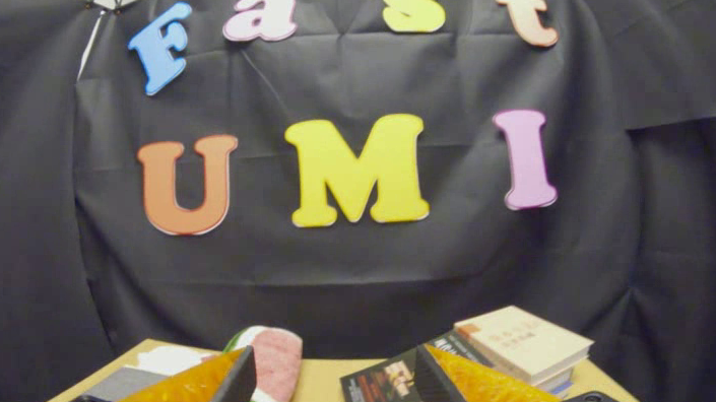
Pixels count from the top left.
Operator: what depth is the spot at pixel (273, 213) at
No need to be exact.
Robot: approximately 83 cm
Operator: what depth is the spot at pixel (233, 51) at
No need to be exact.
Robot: approximately 84 cm
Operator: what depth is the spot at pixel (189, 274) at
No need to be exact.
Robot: approximately 82 cm
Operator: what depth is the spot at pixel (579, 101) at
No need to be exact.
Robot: approximately 79 cm
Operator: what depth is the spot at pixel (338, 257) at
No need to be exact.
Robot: approximately 82 cm
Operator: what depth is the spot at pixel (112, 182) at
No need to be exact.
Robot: approximately 82 cm
